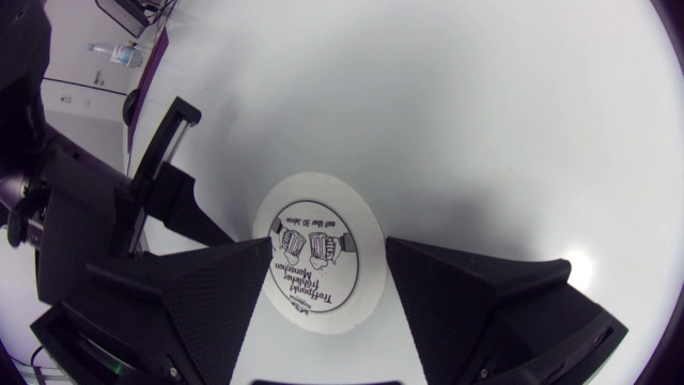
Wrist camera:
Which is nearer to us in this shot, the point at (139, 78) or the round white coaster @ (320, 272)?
That's the round white coaster @ (320, 272).
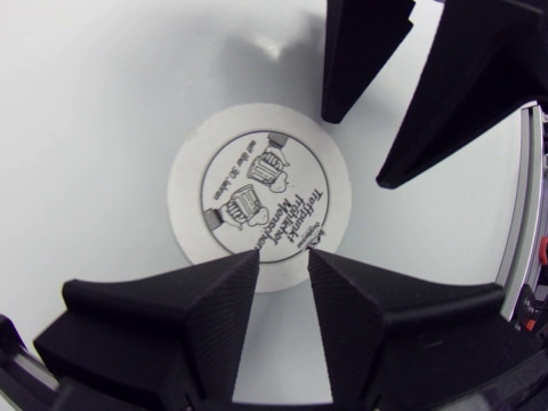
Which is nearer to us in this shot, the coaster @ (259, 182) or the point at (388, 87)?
That's the coaster @ (259, 182).
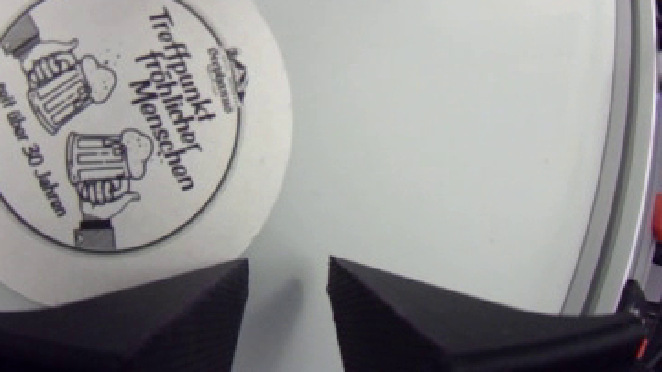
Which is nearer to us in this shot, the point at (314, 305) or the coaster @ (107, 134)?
That's the coaster @ (107, 134).
